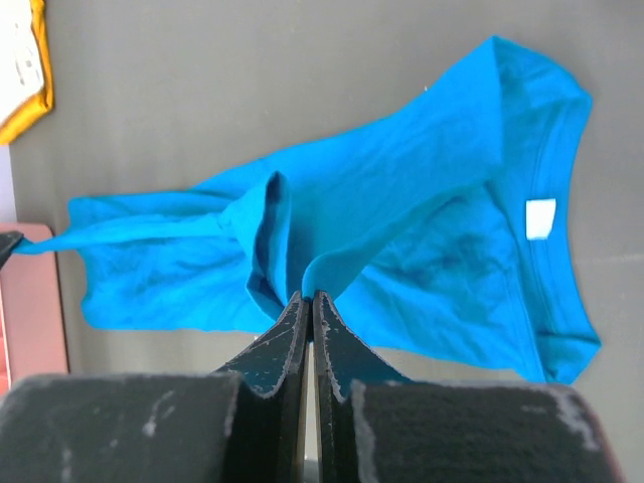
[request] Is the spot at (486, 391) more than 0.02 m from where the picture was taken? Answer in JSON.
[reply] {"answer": true}
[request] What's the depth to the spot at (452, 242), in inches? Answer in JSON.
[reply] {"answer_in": 11.6}
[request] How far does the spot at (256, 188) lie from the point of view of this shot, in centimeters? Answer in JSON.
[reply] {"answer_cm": 34.3}
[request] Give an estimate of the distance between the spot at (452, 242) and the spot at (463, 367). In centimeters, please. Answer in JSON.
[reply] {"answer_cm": 10.1}
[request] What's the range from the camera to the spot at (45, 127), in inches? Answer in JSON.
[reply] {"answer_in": 24.9}
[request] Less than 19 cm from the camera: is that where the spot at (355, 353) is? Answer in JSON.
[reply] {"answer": true}
